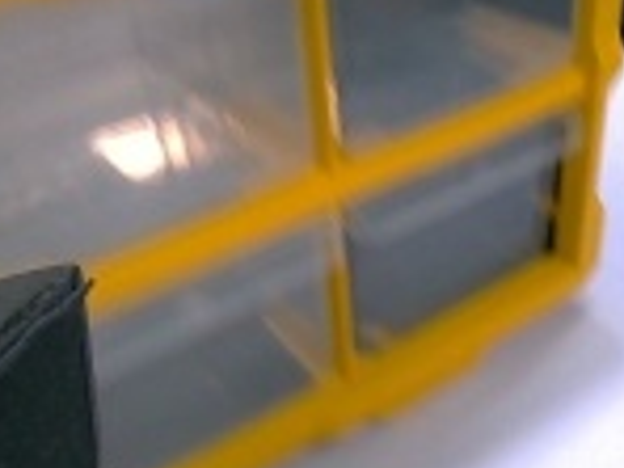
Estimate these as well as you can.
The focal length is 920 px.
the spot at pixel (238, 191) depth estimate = 29.0 cm
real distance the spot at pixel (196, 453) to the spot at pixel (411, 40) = 16.4 cm
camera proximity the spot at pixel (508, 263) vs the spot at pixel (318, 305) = The spot at pixel (318, 305)
